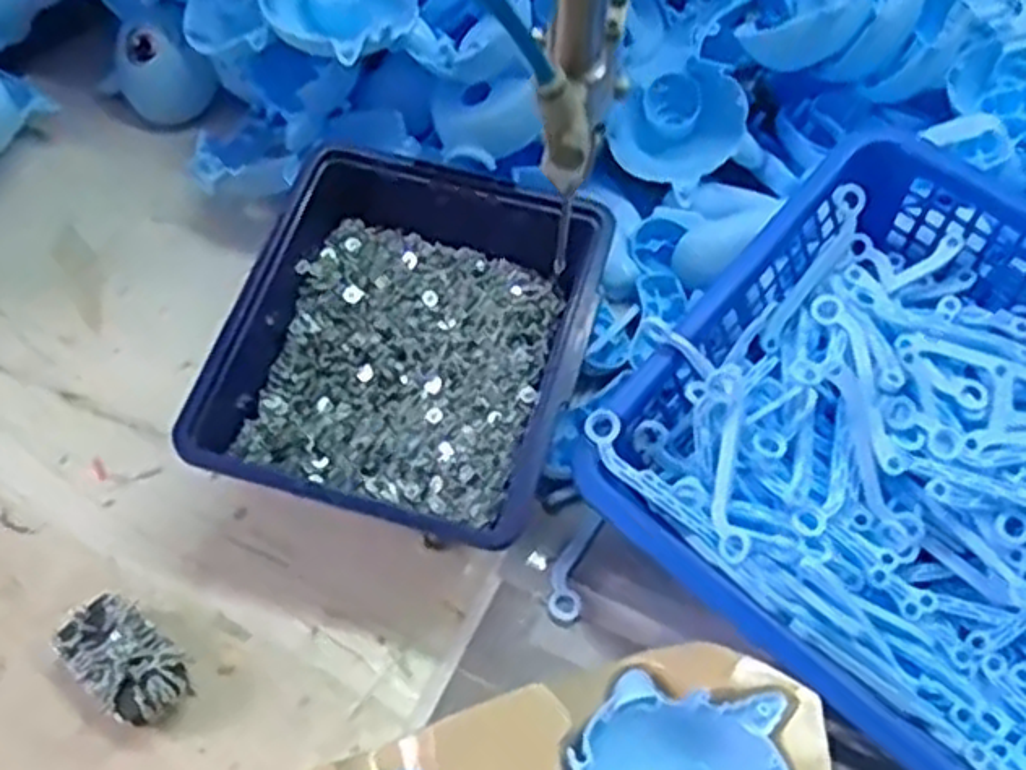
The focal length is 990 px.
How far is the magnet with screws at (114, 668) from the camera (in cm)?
38.1
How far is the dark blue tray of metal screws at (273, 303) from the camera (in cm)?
43.9
